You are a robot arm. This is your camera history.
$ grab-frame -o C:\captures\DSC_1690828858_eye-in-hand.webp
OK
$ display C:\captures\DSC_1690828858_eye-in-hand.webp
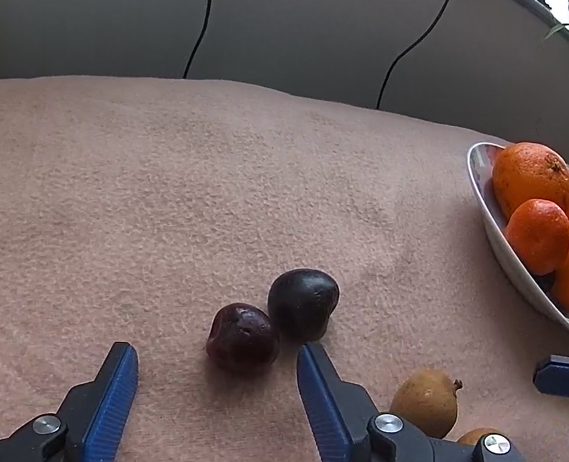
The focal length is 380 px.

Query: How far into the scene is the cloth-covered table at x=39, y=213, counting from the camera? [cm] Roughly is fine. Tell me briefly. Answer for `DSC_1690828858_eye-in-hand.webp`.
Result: 14cm, roughly.
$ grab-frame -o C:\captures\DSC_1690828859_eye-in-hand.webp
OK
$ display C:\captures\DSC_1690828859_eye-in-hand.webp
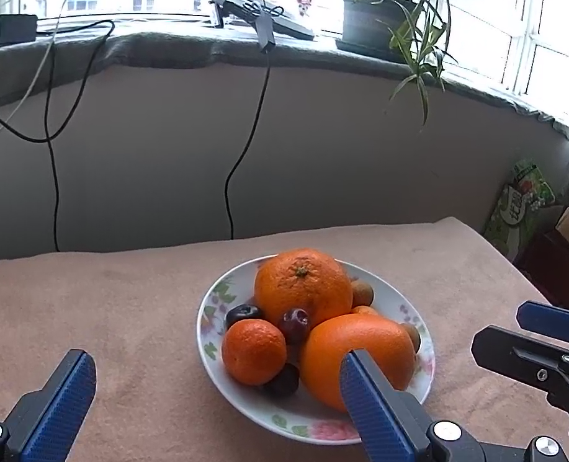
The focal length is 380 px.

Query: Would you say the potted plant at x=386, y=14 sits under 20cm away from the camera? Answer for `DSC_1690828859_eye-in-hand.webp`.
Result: no
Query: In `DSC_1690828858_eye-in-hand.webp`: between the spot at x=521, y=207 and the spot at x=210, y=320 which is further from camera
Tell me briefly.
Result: The spot at x=521, y=207.
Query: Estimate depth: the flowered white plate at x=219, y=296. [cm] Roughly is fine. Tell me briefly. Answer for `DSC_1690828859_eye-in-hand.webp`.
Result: Roughly 28cm.
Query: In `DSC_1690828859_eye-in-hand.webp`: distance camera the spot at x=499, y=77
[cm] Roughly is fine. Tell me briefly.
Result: About 176cm.
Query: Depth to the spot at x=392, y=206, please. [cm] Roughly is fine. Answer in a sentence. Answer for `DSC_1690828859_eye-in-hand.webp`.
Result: I'd estimate 69cm.
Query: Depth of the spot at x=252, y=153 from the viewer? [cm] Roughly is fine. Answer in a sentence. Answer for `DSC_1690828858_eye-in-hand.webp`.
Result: The spot at x=252, y=153 sits about 21cm away.
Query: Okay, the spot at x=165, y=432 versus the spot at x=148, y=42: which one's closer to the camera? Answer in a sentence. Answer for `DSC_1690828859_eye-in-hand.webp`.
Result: The spot at x=165, y=432 is nearer the lens.
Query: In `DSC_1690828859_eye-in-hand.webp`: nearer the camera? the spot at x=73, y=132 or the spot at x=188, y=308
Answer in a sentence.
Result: The spot at x=188, y=308 is closer.
